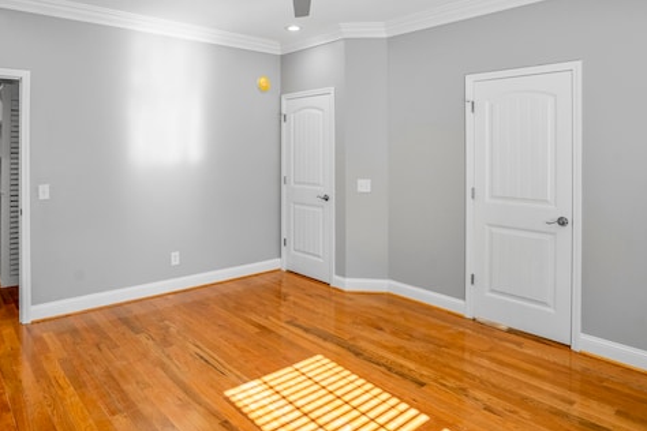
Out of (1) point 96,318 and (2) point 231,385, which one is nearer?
(2) point 231,385

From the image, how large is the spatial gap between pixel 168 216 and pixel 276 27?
7.27 ft

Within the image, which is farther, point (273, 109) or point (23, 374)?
point (273, 109)

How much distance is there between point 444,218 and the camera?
4.24 m

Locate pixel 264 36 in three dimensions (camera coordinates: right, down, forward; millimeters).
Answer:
(-658, -1974, 4871)

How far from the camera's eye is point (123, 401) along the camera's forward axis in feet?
8.33

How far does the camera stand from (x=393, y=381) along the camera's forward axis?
9.54 feet

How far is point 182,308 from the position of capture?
4095 mm

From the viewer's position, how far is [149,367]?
9.71ft

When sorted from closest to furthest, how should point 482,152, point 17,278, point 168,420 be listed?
point 168,420 < point 482,152 < point 17,278

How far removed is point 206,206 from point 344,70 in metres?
2.04

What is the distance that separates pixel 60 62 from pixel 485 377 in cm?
409

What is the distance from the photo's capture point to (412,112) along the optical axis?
14.4ft

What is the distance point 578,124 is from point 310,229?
277 cm

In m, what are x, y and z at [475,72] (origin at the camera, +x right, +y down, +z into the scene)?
(1.28, -1.21, 3.92)

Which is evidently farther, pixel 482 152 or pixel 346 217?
pixel 346 217

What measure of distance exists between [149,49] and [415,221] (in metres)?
3.06

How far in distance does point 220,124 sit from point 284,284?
6.21 feet

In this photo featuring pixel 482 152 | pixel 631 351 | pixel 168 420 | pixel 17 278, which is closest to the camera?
pixel 168 420

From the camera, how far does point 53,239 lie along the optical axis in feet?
12.3

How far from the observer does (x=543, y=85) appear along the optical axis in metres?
3.53

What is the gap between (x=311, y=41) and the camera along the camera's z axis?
4893 millimetres

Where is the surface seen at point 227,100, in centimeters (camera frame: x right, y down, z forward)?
(-107, -128, 489)
